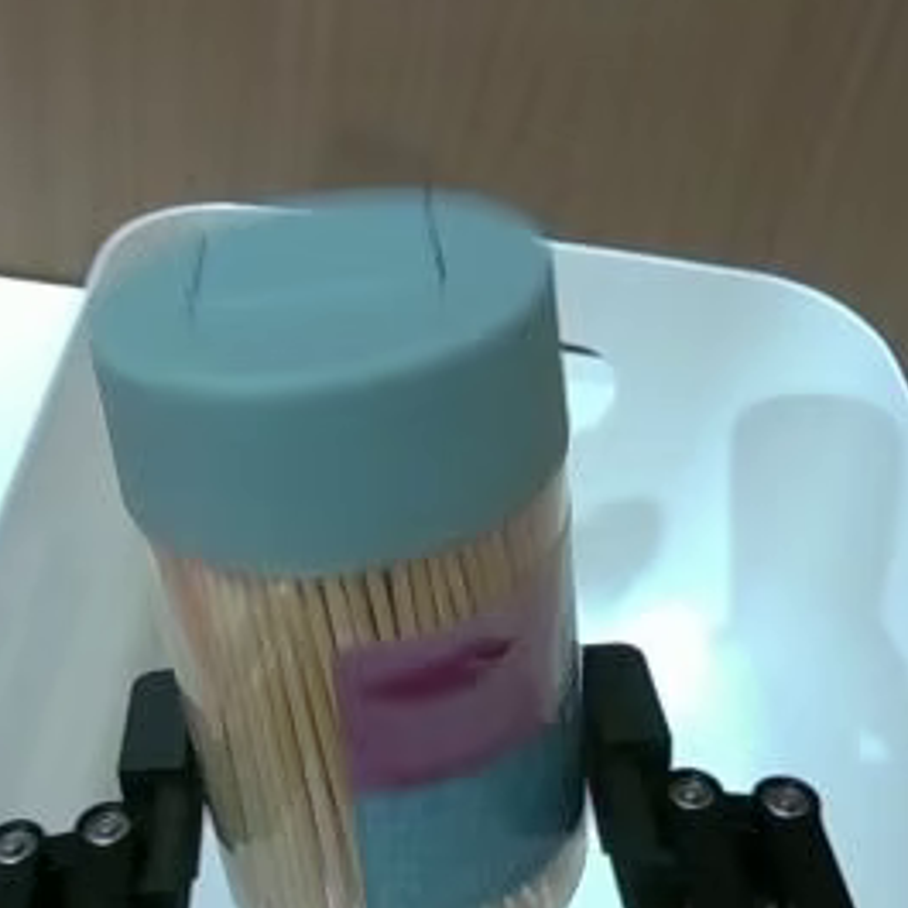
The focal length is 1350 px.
Can I get the width of the pale blue lid at pixel (x=334, y=378)? No need to be exact. Answer in a sentence.
=> The width of the pale blue lid at pixel (x=334, y=378) is 42 mm.
Depth reading at the pale blue lid at pixel (x=334, y=378)? No need to be exact. Answer in a sentence.
=> Relative to the camera, the pale blue lid at pixel (x=334, y=378) sits at a depth of 110 mm.
